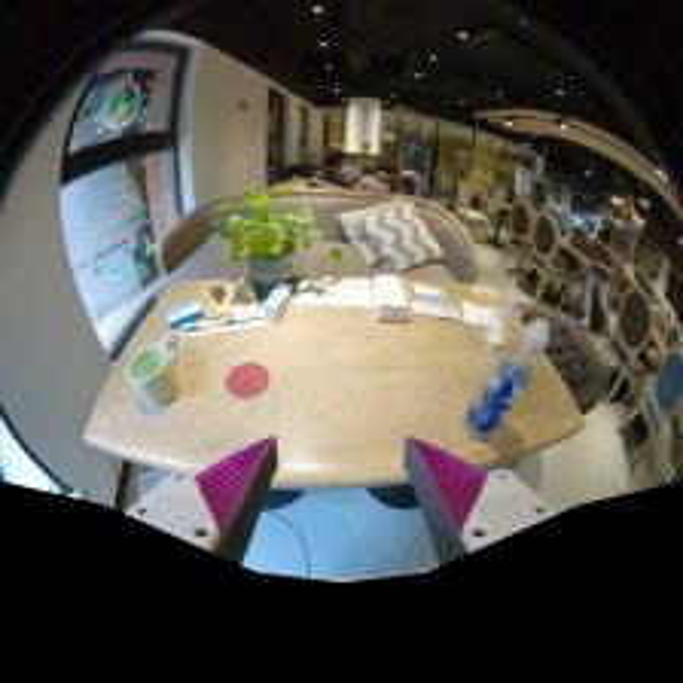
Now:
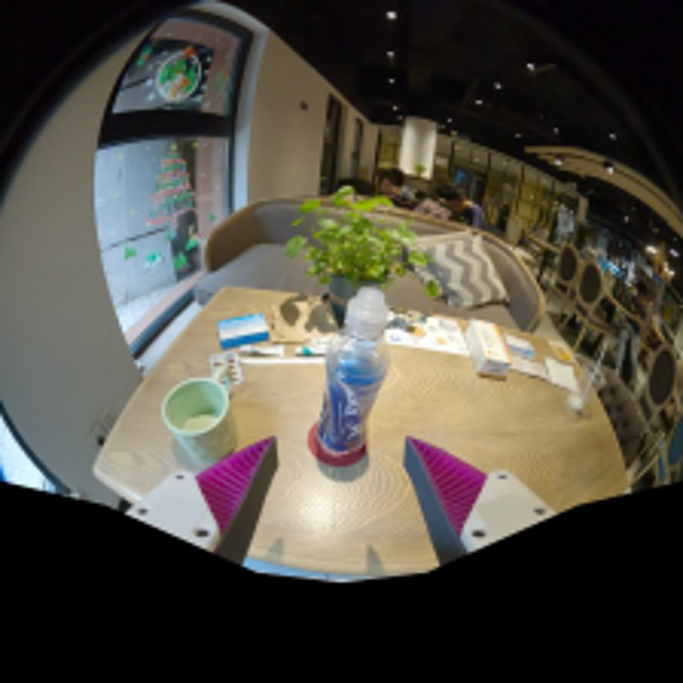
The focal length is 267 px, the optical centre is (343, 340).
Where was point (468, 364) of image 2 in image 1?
[370, 313]
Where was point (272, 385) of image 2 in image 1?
[204, 348]
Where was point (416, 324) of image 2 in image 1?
[326, 287]
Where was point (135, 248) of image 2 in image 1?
[101, 265]
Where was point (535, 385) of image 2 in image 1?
[444, 326]
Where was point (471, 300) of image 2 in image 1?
[405, 262]
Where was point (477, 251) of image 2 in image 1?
[409, 217]
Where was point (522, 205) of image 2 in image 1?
[476, 169]
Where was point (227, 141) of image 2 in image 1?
[171, 153]
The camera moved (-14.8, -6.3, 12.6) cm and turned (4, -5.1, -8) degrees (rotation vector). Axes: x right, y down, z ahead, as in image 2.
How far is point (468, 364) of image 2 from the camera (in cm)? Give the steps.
In image 1: (370, 313)
Lens distortion: too large to triangulate
Depth by eye: about 56.3 cm
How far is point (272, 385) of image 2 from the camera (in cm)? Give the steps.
In image 1: (204, 348)
Lens distortion: too large to triangulate
Depth by eye: about 45.7 cm
